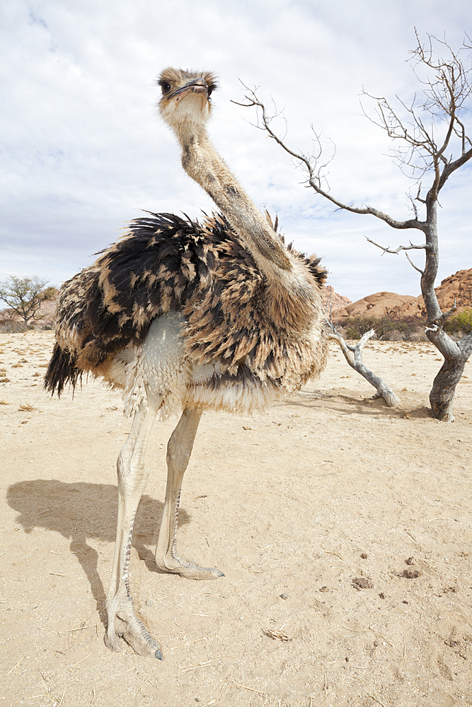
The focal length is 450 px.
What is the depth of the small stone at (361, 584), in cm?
288.9
